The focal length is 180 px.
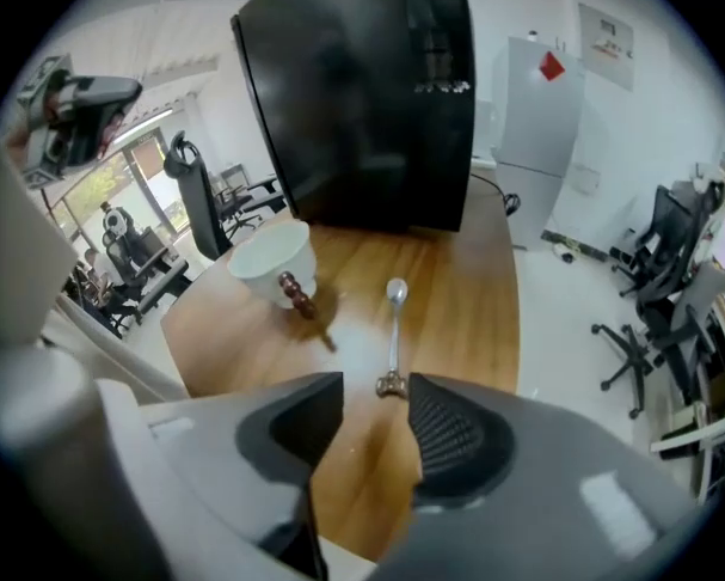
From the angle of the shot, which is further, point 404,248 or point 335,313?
point 404,248

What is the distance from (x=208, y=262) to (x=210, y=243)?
2.054 metres

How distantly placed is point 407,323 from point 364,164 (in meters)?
0.237

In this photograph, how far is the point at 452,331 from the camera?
0.178 metres

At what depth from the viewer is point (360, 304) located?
0.736 feet

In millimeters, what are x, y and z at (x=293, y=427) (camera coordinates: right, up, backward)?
(-31, -61, -66)

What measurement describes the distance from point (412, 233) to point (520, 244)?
1549 millimetres

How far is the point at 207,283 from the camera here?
1.067 ft

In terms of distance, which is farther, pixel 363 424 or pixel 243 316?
pixel 243 316

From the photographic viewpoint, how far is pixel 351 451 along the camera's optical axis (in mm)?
122

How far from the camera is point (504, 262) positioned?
0.228 m

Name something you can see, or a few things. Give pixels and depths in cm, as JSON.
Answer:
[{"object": "brown knobbed handle", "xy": [296, 292], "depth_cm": 15.9}]

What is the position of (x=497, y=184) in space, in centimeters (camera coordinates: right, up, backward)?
(42.4, 33.7, -43.2)

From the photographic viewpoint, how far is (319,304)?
23.6 cm

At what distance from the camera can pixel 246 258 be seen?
213 mm

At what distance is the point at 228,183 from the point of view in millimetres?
2818

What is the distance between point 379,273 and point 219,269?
1.197 ft

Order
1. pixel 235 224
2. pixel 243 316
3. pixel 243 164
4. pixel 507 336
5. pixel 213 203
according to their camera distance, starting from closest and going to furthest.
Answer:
pixel 507 336 → pixel 243 316 → pixel 213 203 → pixel 235 224 → pixel 243 164
